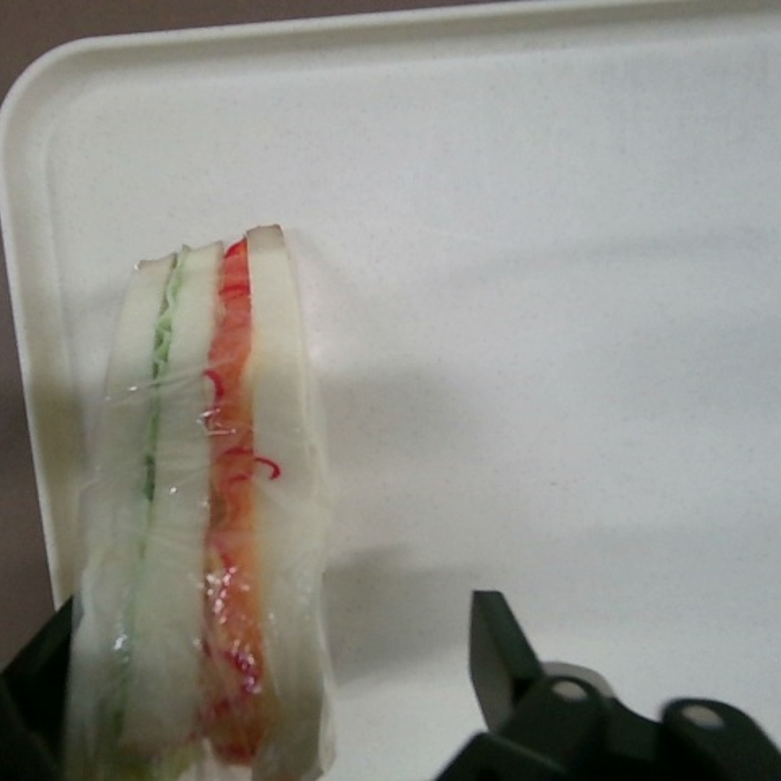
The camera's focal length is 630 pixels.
Input: How far am I from the sandwich at x=210, y=519, measured at the fingertips? Give it in millimeters.
Output: approx. 46 millimetres
